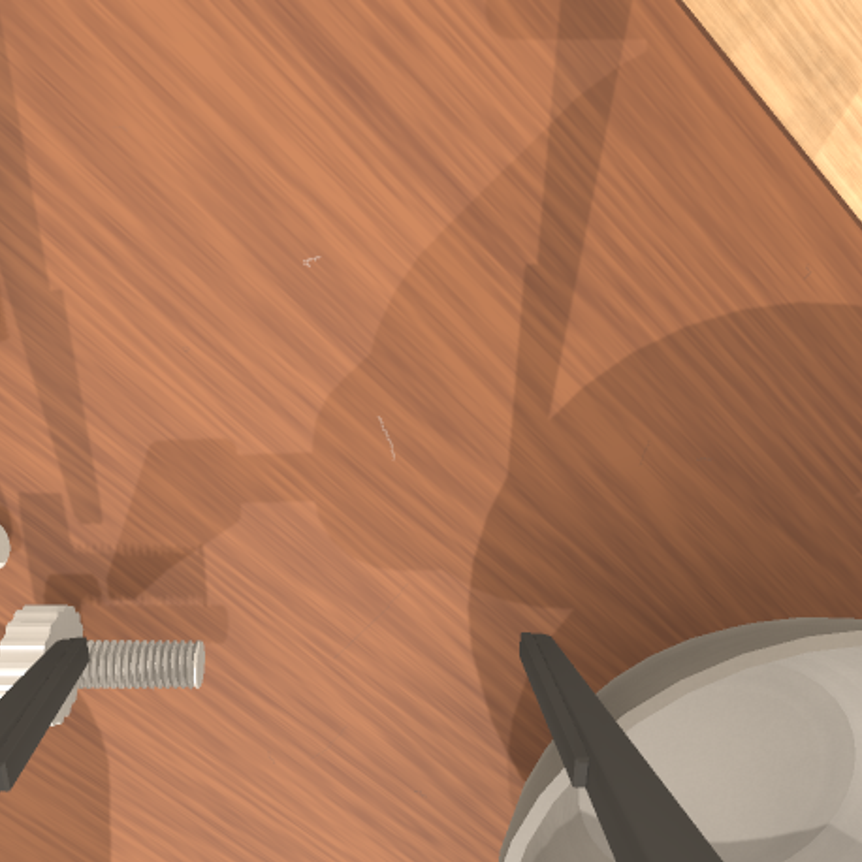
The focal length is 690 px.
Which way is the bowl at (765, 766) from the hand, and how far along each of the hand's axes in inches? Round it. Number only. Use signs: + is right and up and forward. 4, -2, 1
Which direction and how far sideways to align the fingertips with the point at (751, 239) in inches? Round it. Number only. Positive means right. 3
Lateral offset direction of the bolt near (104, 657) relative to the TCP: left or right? left
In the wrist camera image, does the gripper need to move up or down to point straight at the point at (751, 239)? up
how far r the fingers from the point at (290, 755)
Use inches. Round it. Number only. 2
